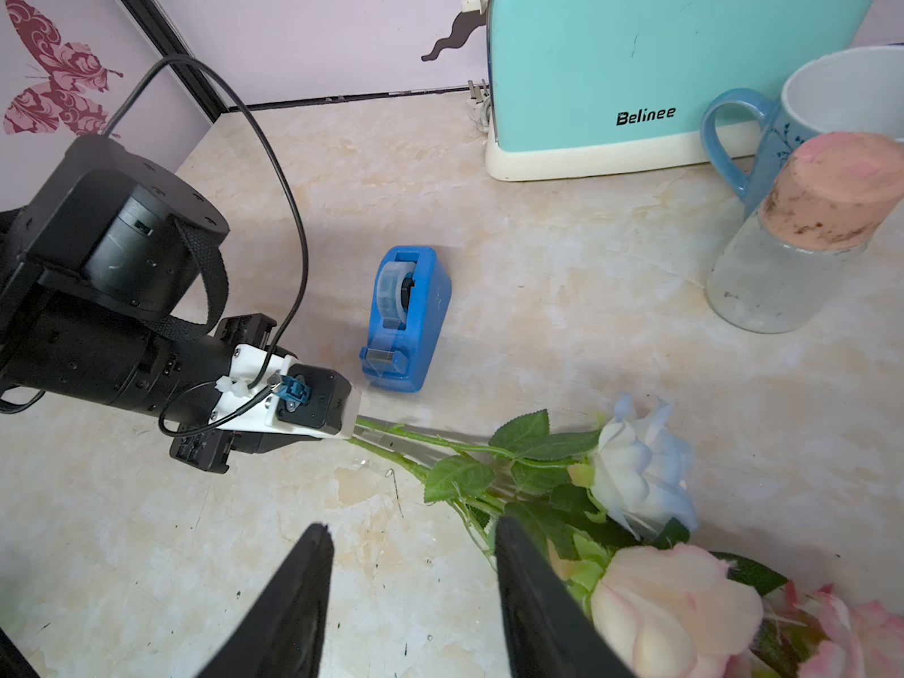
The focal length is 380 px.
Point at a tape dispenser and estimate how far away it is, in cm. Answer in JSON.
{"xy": [412, 292], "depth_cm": 32.9}
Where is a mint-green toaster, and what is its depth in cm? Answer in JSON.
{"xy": [608, 74], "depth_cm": 30.3}
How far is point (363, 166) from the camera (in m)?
0.53
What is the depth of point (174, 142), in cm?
72.8
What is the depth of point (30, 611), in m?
0.35
